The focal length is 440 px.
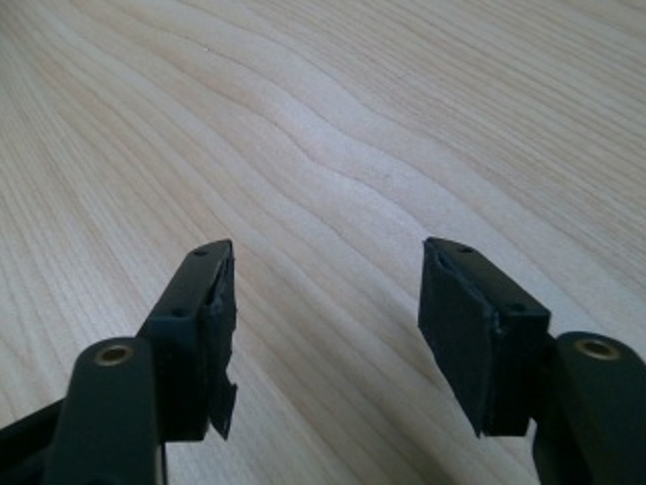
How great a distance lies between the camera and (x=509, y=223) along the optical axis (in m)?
0.131

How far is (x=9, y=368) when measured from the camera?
4.83 inches

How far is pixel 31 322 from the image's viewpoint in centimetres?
12.8

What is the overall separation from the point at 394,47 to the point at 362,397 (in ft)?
0.402

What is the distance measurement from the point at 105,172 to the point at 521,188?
13.7cm

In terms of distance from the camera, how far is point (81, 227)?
5.57 inches

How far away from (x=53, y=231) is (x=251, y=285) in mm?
73

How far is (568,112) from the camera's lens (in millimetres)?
145

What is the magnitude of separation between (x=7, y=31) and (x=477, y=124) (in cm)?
20.7

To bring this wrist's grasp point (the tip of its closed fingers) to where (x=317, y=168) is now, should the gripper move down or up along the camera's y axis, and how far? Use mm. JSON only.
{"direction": "up", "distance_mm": 30}

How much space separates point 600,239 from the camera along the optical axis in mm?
127

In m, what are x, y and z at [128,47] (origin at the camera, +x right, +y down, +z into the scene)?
(-0.081, -0.081, 0.176)

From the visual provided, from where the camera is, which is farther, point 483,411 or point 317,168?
point 317,168

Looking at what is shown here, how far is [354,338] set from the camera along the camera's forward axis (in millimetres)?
120

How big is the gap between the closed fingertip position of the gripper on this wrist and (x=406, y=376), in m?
0.035

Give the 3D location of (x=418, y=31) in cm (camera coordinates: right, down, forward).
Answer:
(3.5, -7.8, 16.5)

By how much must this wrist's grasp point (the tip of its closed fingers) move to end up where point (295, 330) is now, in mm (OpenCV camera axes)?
(-8, 18, 9)

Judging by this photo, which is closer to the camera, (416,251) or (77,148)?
(416,251)

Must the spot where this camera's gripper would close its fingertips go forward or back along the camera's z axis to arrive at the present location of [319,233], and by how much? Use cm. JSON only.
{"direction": "forward", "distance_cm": 2.1}

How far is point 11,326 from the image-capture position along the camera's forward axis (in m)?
0.128

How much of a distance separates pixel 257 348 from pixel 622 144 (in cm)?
12.5

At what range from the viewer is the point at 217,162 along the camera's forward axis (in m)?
0.148

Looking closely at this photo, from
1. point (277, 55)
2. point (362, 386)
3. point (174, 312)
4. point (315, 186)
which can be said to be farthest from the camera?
point (277, 55)

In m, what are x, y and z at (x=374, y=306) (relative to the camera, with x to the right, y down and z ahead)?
(0.014, 0.018, 0.124)

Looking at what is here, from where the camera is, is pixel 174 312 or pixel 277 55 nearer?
pixel 174 312

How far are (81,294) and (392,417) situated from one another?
0.099 m

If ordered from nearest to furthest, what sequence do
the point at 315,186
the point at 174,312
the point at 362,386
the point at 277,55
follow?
the point at 174,312
the point at 362,386
the point at 315,186
the point at 277,55
